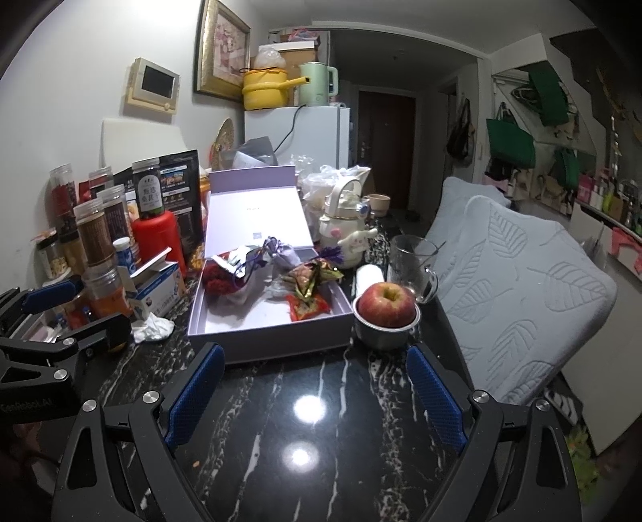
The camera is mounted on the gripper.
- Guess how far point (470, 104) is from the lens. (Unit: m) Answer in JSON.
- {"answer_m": 1.473}
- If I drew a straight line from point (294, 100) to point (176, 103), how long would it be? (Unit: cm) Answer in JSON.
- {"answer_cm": 71.4}
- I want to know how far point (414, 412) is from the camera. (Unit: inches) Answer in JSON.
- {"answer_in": 9.7}
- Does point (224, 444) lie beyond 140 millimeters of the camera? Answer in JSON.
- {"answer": true}
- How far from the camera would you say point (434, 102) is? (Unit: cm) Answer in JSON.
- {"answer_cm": 255.4}
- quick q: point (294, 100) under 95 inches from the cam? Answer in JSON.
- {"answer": true}
